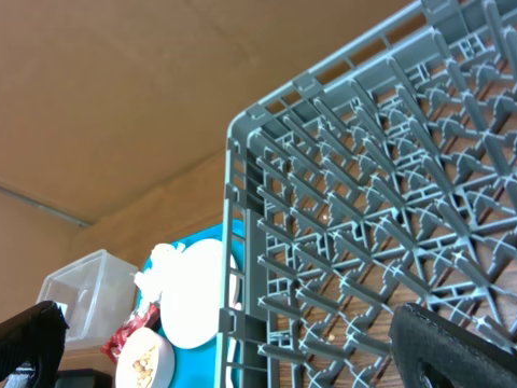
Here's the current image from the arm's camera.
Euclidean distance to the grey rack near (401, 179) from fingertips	0.41 m
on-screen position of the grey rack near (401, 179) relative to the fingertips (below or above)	above
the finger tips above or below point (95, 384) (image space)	above
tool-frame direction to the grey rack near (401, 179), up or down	down
